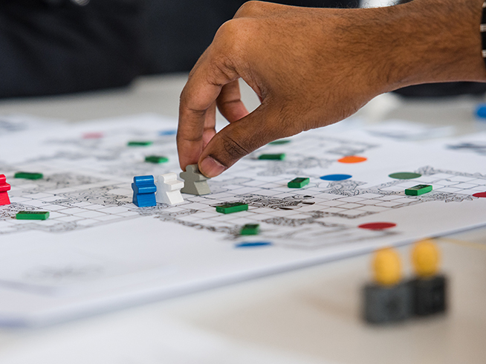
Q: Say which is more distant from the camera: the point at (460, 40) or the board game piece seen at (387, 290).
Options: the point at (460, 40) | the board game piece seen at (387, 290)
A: the point at (460, 40)
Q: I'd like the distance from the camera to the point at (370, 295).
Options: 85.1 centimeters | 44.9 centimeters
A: 44.9 centimeters
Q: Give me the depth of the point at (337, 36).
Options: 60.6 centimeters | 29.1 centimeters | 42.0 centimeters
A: 60.6 centimeters
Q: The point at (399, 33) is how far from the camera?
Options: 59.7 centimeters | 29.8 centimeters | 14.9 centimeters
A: 59.7 centimeters
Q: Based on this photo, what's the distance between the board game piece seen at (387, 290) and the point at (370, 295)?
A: 0.7 centimeters
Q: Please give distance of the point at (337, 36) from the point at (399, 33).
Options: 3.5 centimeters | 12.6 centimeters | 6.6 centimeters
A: 3.5 centimeters
